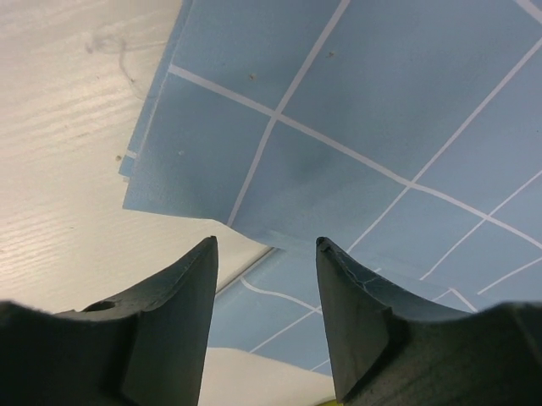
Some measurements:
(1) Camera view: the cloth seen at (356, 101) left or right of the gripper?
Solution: Right, as far as I can tell.
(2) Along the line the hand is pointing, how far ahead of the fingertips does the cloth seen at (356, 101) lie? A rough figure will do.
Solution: The cloth seen at (356, 101): 4 cm.
